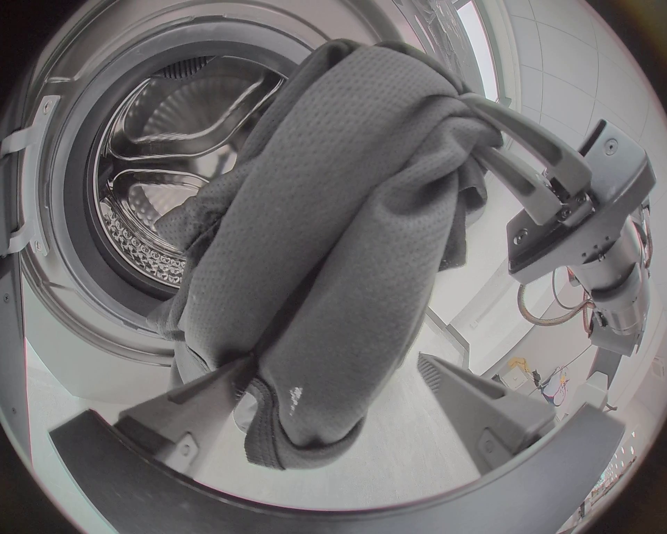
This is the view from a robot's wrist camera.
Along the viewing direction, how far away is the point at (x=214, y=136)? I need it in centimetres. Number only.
26.3
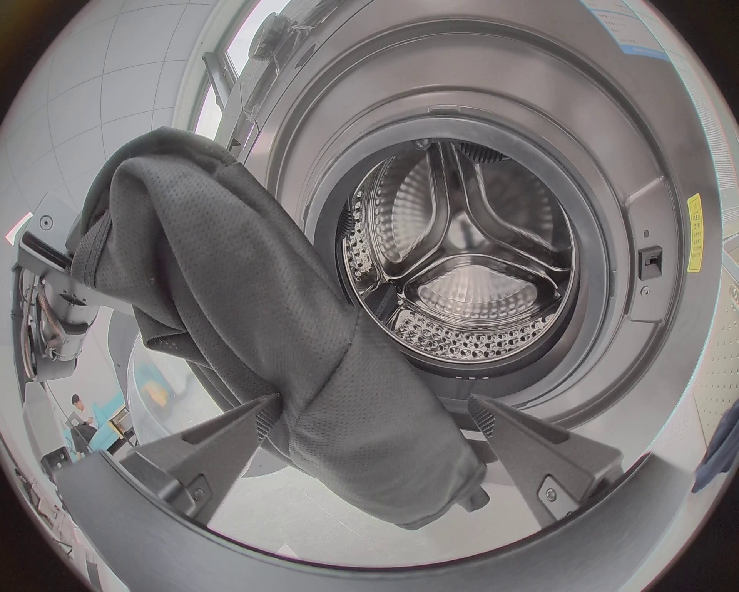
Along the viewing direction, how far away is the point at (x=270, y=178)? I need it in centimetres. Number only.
20.7
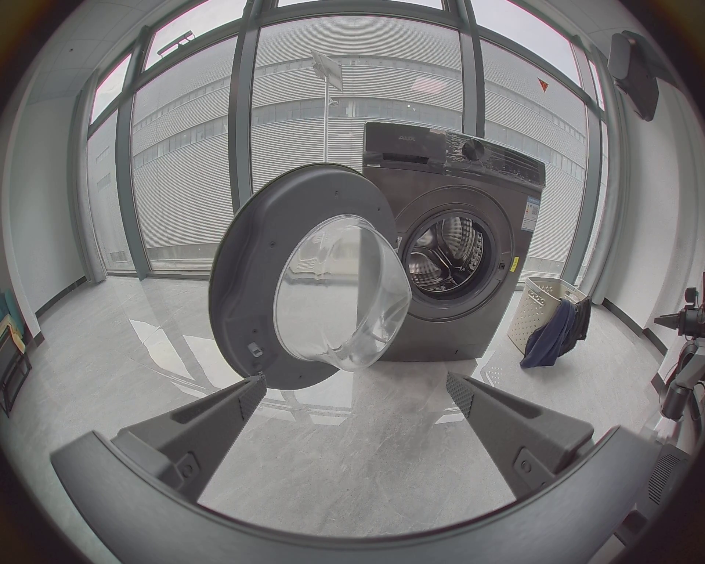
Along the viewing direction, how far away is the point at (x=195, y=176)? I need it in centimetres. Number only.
102.4
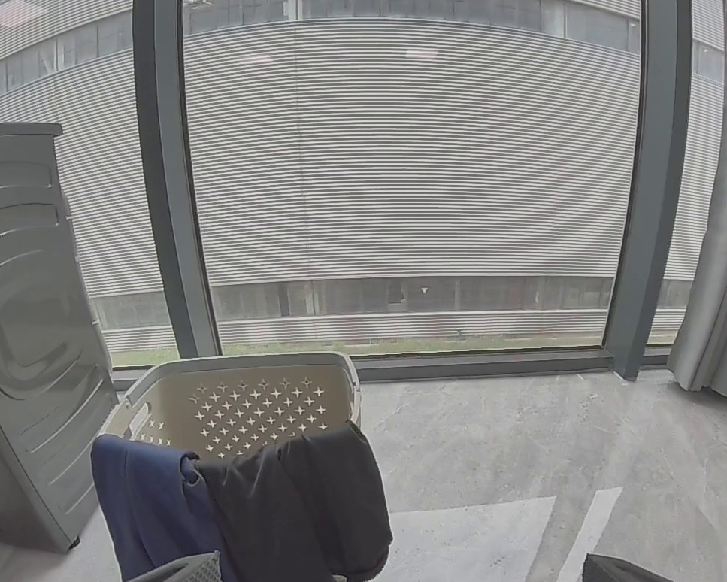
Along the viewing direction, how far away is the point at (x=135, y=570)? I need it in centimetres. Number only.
44.7
